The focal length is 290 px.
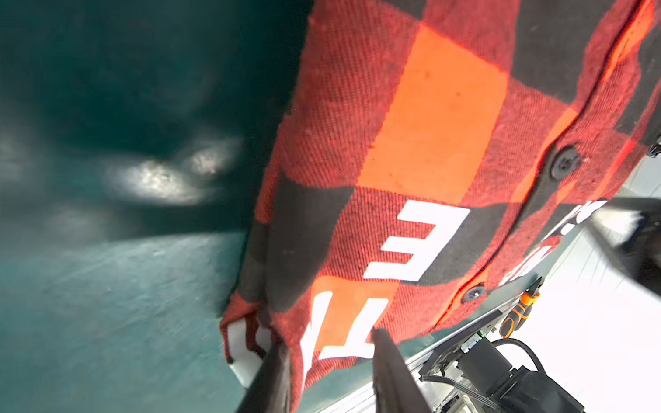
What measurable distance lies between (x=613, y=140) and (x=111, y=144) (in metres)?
0.206

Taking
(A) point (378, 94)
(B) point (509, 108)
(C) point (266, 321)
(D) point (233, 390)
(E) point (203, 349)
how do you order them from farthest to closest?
1. (D) point (233, 390)
2. (E) point (203, 349)
3. (C) point (266, 321)
4. (B) point (509, 108)
5. (A) point (378, 94)

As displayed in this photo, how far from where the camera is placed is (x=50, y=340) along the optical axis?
92mm

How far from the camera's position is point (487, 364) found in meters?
0.457

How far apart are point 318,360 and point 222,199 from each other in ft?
0.244

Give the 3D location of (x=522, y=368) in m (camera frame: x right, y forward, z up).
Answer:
(0.284, 0.446, -0.222)

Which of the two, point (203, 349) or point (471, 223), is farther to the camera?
point (203, 349)

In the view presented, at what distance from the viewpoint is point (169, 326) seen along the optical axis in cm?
11.6

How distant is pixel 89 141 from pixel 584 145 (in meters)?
0.174

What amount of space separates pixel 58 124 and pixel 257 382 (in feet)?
0.233

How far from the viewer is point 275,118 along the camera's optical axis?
8.8 cm

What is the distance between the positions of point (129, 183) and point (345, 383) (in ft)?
0.850

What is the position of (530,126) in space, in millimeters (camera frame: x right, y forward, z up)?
(67, 96, 25)

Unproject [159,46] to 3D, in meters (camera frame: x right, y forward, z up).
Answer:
(-0.038, 0.063, 0.033)

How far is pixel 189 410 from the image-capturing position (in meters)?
0.157

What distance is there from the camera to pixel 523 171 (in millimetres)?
109

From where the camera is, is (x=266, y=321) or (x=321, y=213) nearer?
(x=321, y=213)

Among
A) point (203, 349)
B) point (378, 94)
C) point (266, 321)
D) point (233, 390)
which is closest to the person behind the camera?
point (378, 94)

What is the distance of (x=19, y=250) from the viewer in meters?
0.073

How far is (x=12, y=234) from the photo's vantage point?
0.070m

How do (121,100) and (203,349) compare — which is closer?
(121,100)

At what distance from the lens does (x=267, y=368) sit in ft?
0.262

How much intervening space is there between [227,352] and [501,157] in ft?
0.401
